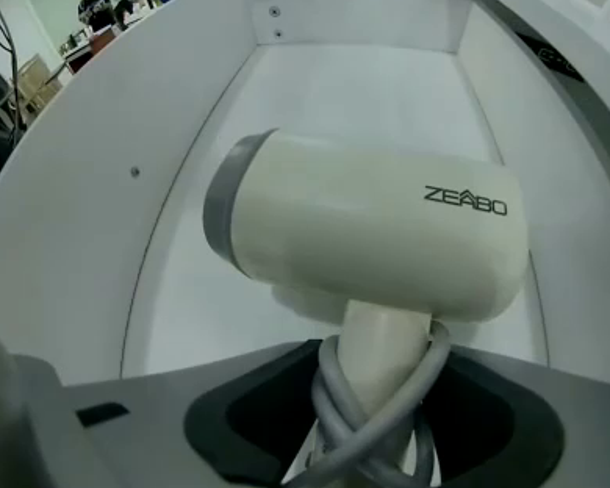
Of point (351, 89) and point (296, 183), which is a longer way from the camera?
A: point (351, 89)
B: point (296, 183)
-> A: point (351, 89)
For this image, determine the depth of the hair dryer located at (371, 232).
A: 75 mm
B: 134 mm
-> A: 75 mm
Roughly how far is the hair dryer located at (371, 232) from point (197, 149) in the actual scene?
A: 205 mm
B: 106 mm
C: 55 mm
D: 28 mm
-> A: 205 mm
How far from the camera would you say point (357, 247) is?
A: 121 mm
B: 78 mm
C: 291 mm
D: 188 mm
-> B: 78 mm
For this image, is point (197, 149) less than 90 mm away from the camera?
A: No
B: Yes
-> A: No
In terms of depth, which comes first from the camera: point (377, 263) or point (468, 61)?
A: point (468, 61)
B: point (377, 263)
-> B: point (377, 263)
